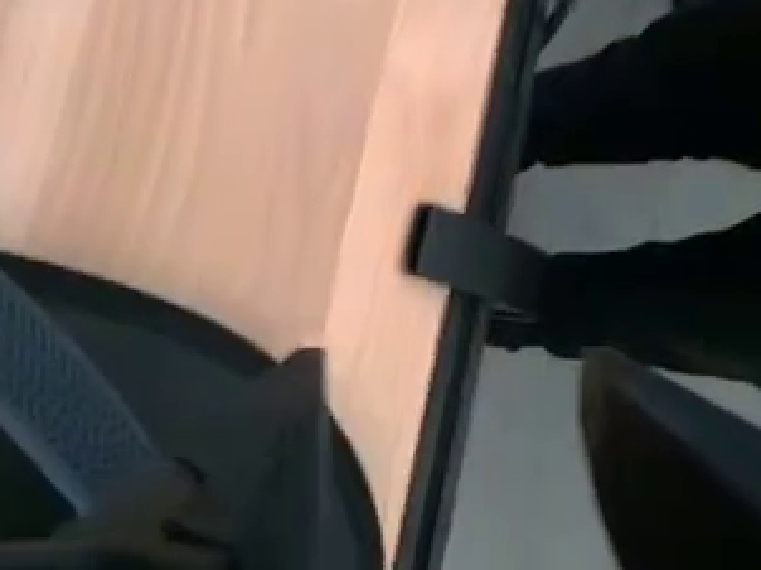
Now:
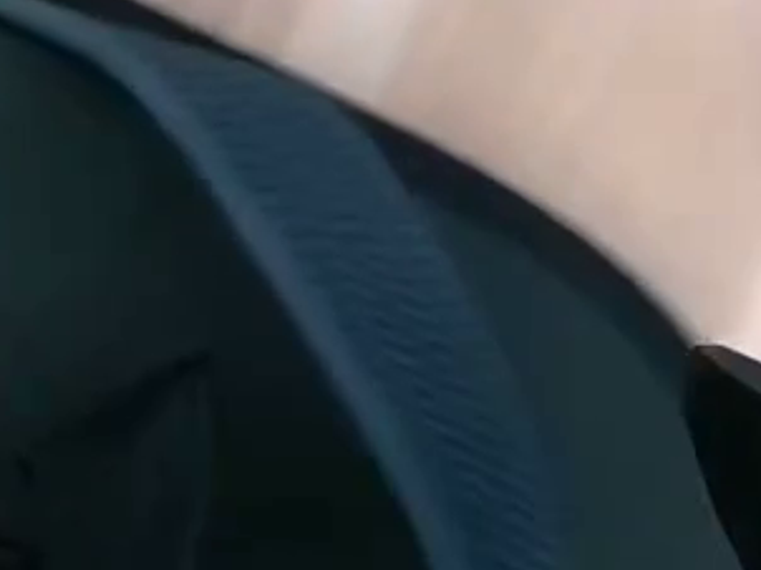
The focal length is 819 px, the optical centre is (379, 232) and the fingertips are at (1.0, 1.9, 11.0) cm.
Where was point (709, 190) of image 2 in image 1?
[273, 262]
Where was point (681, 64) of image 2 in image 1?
[235, 184]
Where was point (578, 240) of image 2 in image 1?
[187, 314]
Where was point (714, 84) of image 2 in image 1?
[261, 193]
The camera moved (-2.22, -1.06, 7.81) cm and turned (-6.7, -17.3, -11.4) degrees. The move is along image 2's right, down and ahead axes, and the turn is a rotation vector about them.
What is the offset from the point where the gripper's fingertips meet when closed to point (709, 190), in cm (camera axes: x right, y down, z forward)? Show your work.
In image 1: (273, 262)
Lens distortion: small
With the camera's turn undone = (273, 262) rotated by (6.7, 17.3, 11.4) degrees = (527, 169)
Parallax in x = 527 - 709 = -182 px
Pixels from centre = 527 - 379 = 148 px
Depth = (focal length · move right - pixels from centre · move ahead) / parallax = (819 · (-2.22) - 148 · 7.81) / (-182) = (-1818.18 - 1155.88) / (-182) = -2974.06 / (-182) = 16.3 cm
Right of the camera = (x - centre x) · depth / focal length = (709 - 379) · 16.3 / 819 = 6.6 cm
Down from the camera = (y - centre y) · depth / focal length = (190 - 232) · 16.3 / 819 = -0.8 cm
From the fingertips = (right, down, depth) - fingertips = (6.6, -0.8, 16.3) - (1.0, 1.9, 11.0) = (5.6, -2.7, 5.3) cm
Would closing now pinch that exact spot? no
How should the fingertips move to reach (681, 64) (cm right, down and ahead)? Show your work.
In image 1: (235, 184)
Lens distortion: small
With the camera's turn undone = (235, 184) rotated by (6.7, 17.3, 11.4) degrees = (505, 84)
Parallax in x = 505 - 681 = -176 px
Pixels from centre = 505 - 379 = 126 px
Depth = (focal length · move right - pixels from centre · move ahead) / parallax = (819 · (-2.22) - 126 · 7.81) / (-176) = (-1818.18 - 984.06) / (-176) = -2802.24 / (-176) = 15.9 cm
Right of the camera = (x - centre x) · depth / focal length = (681 - 379) · 15.9 / 819 = 5.9 cm
Down from the camera = (y - centre y) · depth / focal length = (64 - 232) · 15.9 / 819 = -3.3 cm
From the fingertips = (right, down, depth) - fingertips = (5.9, -3.3, 15.9) - (1.0, 1.9, 11.0) = (4.9, -5.2, 4.9) cm
Would closing now pinch that exact spot? no
